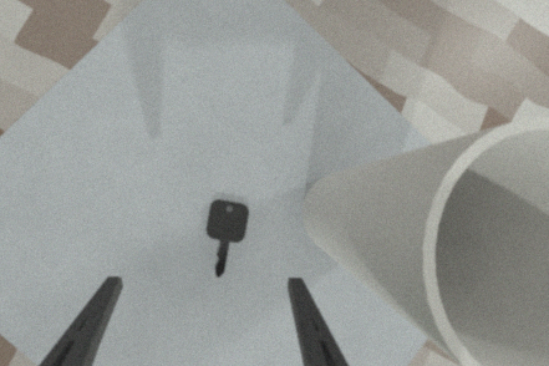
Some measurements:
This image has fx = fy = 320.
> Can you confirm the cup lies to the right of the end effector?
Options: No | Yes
Yes
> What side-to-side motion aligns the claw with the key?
0.7 cm right
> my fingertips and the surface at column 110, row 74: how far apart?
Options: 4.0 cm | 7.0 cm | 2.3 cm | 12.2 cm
12.2 cm
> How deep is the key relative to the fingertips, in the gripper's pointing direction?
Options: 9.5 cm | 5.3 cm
5.3 cm
